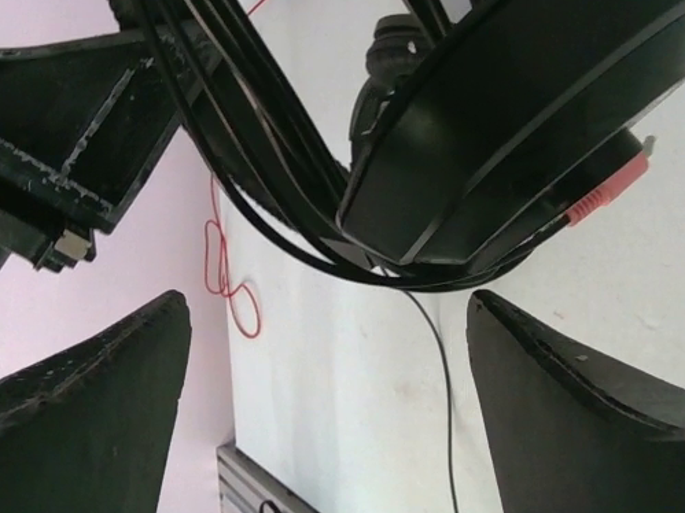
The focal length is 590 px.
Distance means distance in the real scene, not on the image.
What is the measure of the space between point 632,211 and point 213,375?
0.71 metres

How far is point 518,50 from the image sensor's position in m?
0.09

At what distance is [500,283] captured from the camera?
38.7 centimetres

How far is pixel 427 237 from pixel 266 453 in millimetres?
683

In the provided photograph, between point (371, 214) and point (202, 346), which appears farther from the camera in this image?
point (202, 346)

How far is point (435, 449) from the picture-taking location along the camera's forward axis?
45.9cm

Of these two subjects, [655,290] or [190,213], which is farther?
[190,213]

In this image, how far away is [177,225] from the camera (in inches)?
33.77

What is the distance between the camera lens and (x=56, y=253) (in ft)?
0.59

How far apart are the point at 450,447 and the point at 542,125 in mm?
381

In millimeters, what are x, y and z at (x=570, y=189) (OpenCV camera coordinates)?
(43, -13, 113)

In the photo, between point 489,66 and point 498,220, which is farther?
point 498,220

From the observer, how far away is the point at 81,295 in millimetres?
795

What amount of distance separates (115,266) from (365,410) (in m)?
0.45

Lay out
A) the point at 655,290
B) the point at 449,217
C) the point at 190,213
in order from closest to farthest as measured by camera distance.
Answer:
the point at 449,217
the point at 655,290
the point at 190,213

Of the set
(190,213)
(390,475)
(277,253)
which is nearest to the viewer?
(390,475)

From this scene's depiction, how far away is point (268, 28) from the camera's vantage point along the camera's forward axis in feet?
2.10

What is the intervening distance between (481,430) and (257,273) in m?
0.38

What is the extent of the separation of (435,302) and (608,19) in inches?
14.25

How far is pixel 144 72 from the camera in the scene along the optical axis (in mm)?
202

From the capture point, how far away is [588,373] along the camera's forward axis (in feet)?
0.30

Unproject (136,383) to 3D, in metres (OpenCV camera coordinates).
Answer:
(-0.038, 0.023, 0.109)

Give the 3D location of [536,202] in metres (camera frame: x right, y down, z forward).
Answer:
(0.037, -0.010, 0.113)
